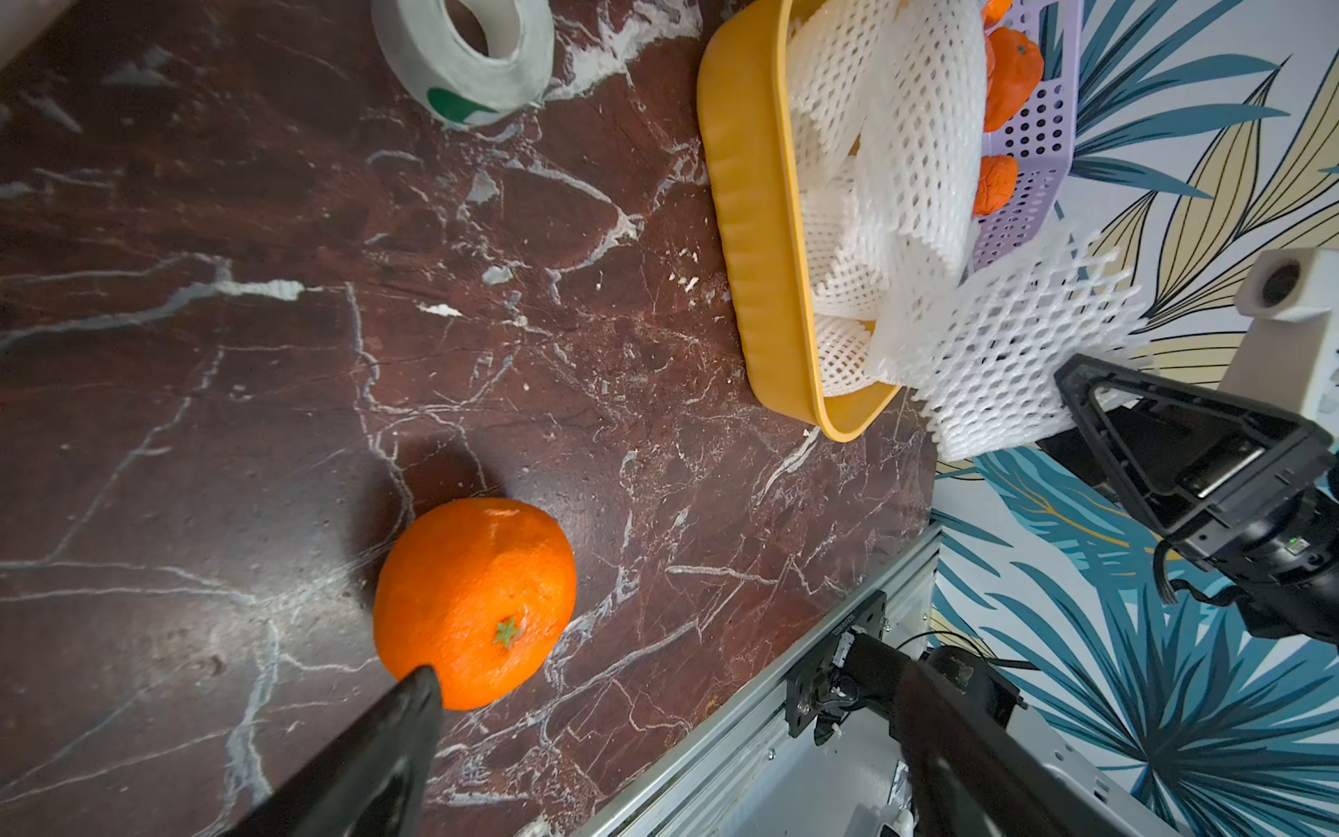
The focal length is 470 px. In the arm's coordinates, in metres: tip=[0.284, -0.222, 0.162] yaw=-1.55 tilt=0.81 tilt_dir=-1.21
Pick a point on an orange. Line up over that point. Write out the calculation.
Orange: pixel (476, 585)
Where the gripper would land: (452, 511)
Offset right in the picture ≈ -0.001 m
Offset up in the picture ≈ -0.019 m
Picture right, in the arm's axes = (cos(yaw), sin(yaw)) = (cos(-1.55), sin(-1.55)) = (0.021, -1.000)
Picture up, in the arm's axes = (-sin(yaw), cos(yaw)) = (1.000, 0.021)
Move = offset right × picture right + offset up × picture up = -0.001 × (0.021, -1.000) + (-0.019) × (1.000, 0.021) = (-0.019, 0.001) m
Goal = tip + move = (0.284, -0.222) + (-0.019, 0.001) = (0.265, -0.221) m
Distance to move = √((-0.019)² + 0.001²) = 0.019 m
Lined up to begin with (within 0.02 m)? 0.019 < 0.02, so yes
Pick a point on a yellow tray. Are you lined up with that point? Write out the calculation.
Yellow tray: pixel (741, 77)
Where the gripper would land: (452, 511)
Offset right in the picture ≈ 0.143 m
Offset up in the picture ≈ 0.168 m
Picture right, in the arm's axes = (cos(yaw), sin(yaw)) = (cos(-1.55), sin(-1.55)) = (0.021, -1.000)
Picture up, in the arm's axes = (-sin(yaw), cos(yaw)) = (1.000, 0.021)
Move = offset right × picture right + offset up × picture up = 0.143 × (0.021, -1.000) + 0.168 × (1.000, 0.021) = (0.171, -0.139) m
Goal = tip + move = (0.284, -0.222) + (0.171, -0.139) = (0.455, -0.361) m
Distance to move = √(0.171² + (-0.139)²) = 0.220 m
Lined up (within 0.02 m)? 0.220 ≥ 0.02, so no
